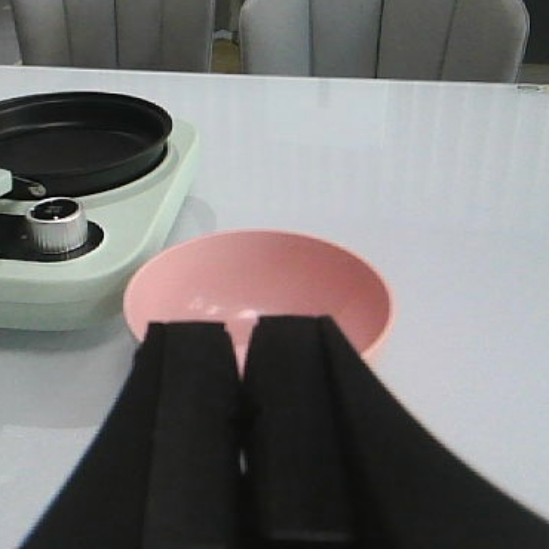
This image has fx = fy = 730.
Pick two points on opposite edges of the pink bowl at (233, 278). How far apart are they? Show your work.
True size ≈ 13.1 cm
Edge pixels: (123, 307), (390, 288)
Apparent size = √((390 - 123)² + (307 - 288)²) = 268 px
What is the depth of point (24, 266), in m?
0.39
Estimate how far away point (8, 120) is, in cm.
57.1
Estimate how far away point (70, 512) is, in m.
0.07
